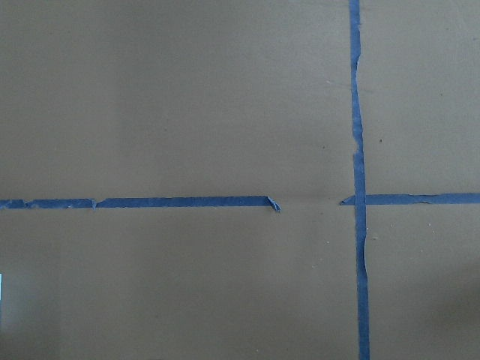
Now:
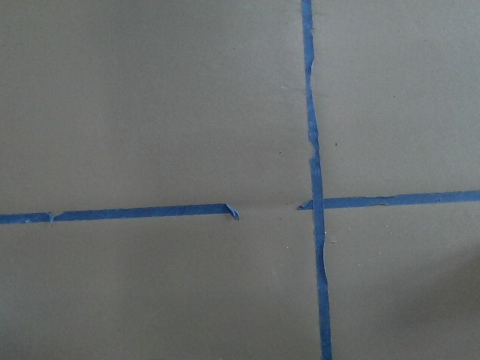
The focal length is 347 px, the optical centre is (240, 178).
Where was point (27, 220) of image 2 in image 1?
[70, 206]
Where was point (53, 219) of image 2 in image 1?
[96, 205]
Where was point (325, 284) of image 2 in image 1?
[365, 280]
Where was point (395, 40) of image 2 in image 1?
[444, 38]
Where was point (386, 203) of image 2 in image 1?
[430, 201]
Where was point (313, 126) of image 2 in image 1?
[358, 121]
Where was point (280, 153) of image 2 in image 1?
[324, 147]
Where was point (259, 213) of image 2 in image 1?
[300, 207]
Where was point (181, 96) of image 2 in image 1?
[225, 88]
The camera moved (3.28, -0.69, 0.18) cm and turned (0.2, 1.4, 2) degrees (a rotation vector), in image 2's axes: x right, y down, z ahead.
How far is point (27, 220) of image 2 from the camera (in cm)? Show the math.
Same point in image 1: (70, 206)
Lens distortion: small
Without the rotation = (70, 206) rotated by (-0.2, -1.4, -2) degrees = (60, 214)
Disparity in x = 60 − 27 = 33 px
Pixels from centre = 60 − 240 = -180 px
Depth = (focal length × move right − pixels from centre × move ahead) ÷ disparity = (347 × 3.28 − (-180) × 0.18) ÷ 33 = (1138.16 − (-32.4)) ÷ 33 = 1170.56 ÷ 33 = 35.5 cm
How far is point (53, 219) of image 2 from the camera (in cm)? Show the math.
Same point in image 1: (96, 205)
Lens distortion: small
Without the rotation = (96, 205) rotated by (-0.2, -1.4, -2) degrees = (87, 212)
Disparity in x = 87 − 53 = 34 px
Pixels from centre = 87 − 240 = -153 px
Depth = (focal length × move right − pixels from centre × move ahead) ÷ disparity = (347 × 3.28 − (-153) × 0.18) ÷ 34 = (1138.16 − (-27.54)) ÷ 34 = 1165.7 ÷ 34 = 34.3 cm
